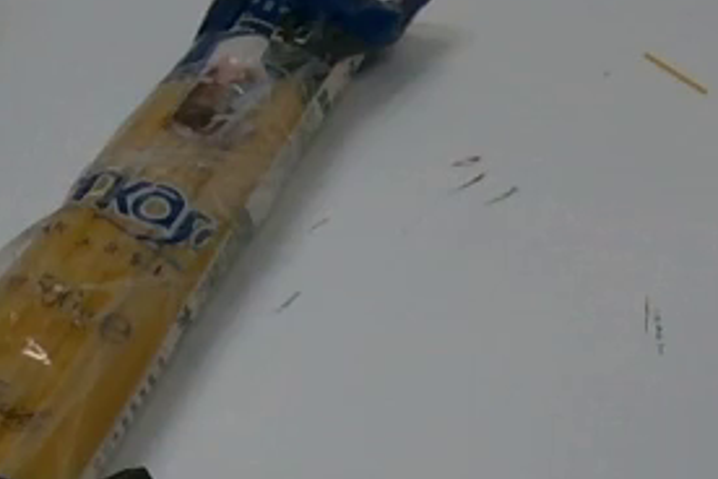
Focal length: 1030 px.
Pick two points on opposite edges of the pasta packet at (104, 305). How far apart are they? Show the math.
True size ~ 5.8 cm
Endpoints: (22, 234), (168, 360)
Size in the image = sqrt((168 - 22)**2 + (360 - 234)**2) = 193 px
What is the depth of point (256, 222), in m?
0.344
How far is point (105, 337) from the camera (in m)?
0.288
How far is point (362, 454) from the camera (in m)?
0.296
